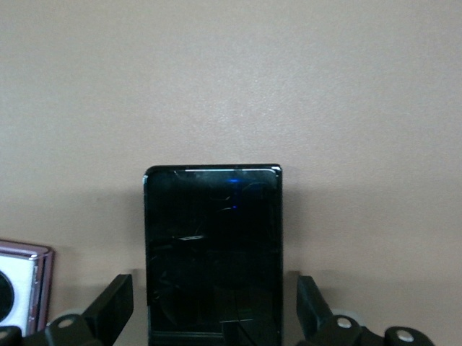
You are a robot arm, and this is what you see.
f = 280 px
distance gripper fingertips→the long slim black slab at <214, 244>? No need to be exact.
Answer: ~4 cm
